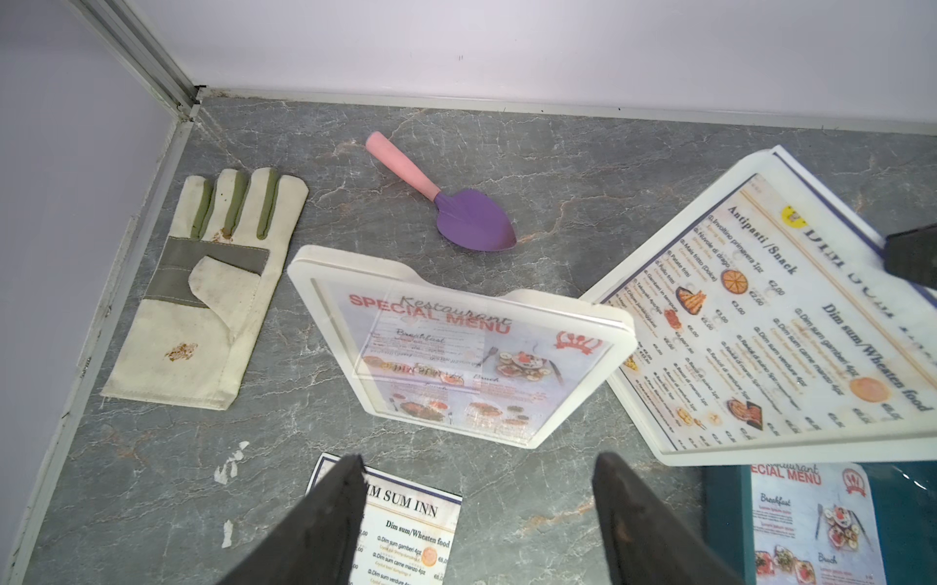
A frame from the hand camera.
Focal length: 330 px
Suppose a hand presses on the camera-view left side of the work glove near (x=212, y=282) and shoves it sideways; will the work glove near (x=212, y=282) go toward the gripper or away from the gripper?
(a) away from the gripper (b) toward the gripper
b
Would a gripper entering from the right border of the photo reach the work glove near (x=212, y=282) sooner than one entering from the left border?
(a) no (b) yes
a
